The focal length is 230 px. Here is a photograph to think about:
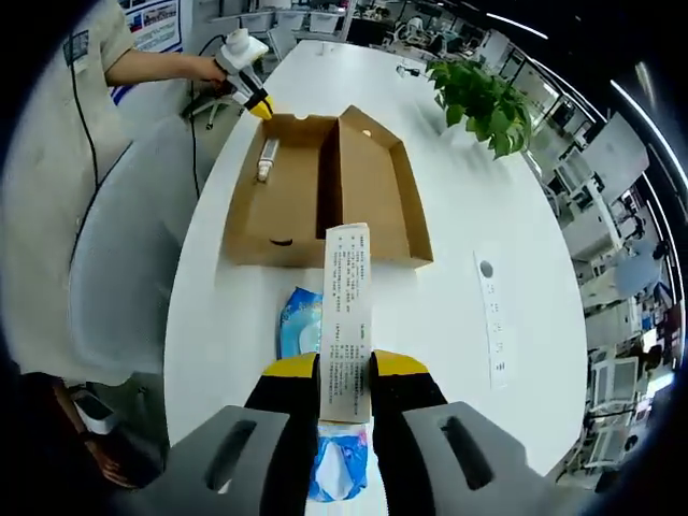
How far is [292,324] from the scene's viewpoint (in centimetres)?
27.7

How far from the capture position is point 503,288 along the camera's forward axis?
0.41 m

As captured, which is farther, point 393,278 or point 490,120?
point 490,120

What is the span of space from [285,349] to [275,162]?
0.36 meters

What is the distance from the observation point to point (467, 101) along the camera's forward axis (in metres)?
0.44

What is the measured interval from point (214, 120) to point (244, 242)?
2123 mm

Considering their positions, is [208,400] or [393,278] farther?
[393,278]

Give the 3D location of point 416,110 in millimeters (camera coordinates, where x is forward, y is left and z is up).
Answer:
(679, -261, 527)

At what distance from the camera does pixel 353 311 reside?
4.68 inches

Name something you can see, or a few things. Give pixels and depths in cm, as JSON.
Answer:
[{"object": "blue pack", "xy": [301, 328], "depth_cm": 27.5}, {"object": "long printed packet", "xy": [346, 323], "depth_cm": 11.6}]

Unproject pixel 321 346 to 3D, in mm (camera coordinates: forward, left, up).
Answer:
(111, 12, -48)

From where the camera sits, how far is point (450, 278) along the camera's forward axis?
394 mm

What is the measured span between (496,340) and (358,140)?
0.49 metres

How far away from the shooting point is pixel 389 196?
15.95 inches

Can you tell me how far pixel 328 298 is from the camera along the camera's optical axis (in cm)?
12.3

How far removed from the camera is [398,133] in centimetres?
56.8

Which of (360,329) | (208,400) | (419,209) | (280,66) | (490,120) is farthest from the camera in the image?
(280,66)

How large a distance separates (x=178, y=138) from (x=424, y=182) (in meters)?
0.54
